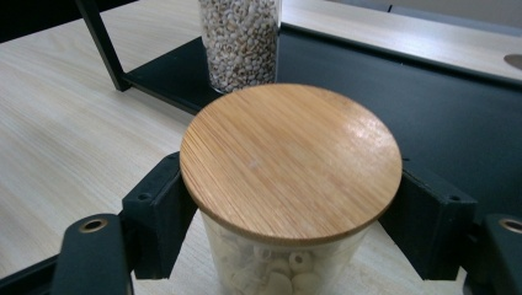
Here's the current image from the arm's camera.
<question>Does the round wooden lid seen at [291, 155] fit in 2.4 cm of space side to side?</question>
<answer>no</answer>
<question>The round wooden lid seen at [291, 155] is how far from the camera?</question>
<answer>roughly 7 cm</answer>
